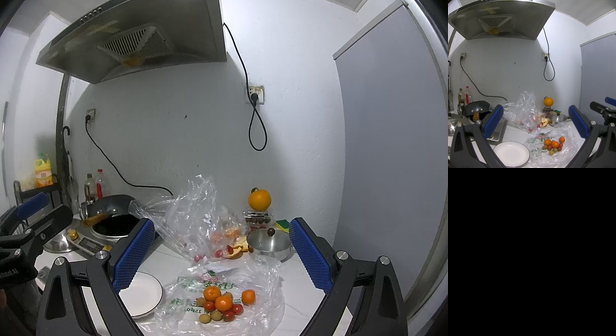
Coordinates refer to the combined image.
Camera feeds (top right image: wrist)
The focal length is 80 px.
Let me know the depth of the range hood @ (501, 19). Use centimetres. 46
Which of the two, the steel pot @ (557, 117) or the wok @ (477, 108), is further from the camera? steel pot
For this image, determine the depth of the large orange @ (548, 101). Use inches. 29
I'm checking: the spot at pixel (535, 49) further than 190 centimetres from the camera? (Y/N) N
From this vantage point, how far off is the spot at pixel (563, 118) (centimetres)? 60
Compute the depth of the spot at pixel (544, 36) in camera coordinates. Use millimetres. 832
